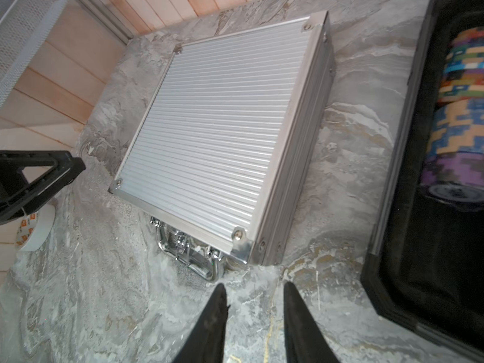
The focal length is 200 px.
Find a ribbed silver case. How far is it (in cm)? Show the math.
Pixel: (214, 165)
Edge pixels: (192, 236), (251, 29)
Size in the image = sqrt((251 - 192)^2 + (236 - 29)^2) = 215 px
Actual size ≈ 20.5 cm
Depth = focal length * actual size / size in the image = 200 * 20.5 / 215 = 19.1 cm
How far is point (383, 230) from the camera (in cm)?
11.9
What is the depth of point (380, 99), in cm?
19.6
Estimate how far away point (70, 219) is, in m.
0.398
